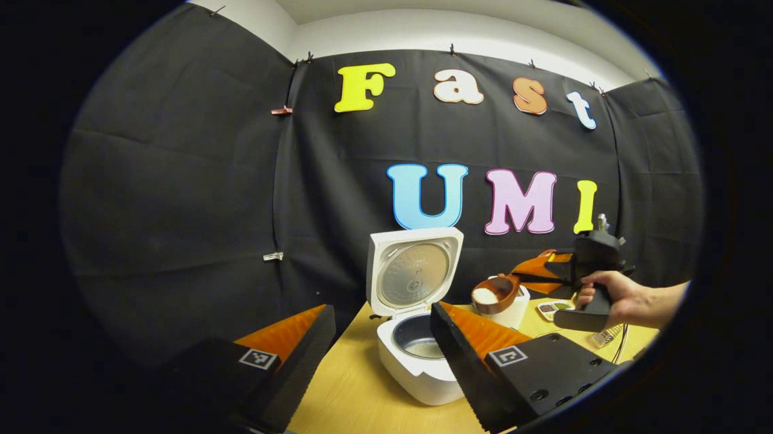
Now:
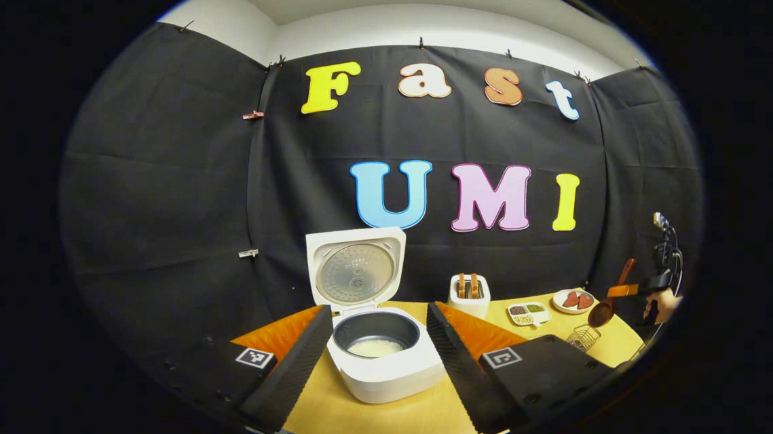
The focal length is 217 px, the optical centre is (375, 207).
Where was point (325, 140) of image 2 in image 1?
[359, 140]
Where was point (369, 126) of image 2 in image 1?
[406, 128]
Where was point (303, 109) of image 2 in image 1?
[337, 107]
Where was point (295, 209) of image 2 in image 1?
[326, 210]
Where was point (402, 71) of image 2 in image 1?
[436, 76]
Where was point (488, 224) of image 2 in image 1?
[518, 228]
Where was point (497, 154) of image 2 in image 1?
[526, 160]
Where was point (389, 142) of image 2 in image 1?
[426, 145]
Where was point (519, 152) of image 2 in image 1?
[545, 159]
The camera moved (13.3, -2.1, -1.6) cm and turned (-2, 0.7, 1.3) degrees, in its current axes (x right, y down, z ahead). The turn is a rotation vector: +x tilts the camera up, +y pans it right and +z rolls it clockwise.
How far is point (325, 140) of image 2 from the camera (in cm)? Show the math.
Same point in image 1: (359, 140)
Lens distortion: too large to triangulate
Depth ≈ 87.0 cm
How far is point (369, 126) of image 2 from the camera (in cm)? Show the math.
Same point in image 1: (406, 128)
Lens distortion: too large to triangulate
Depth ≈ 84.0 cm
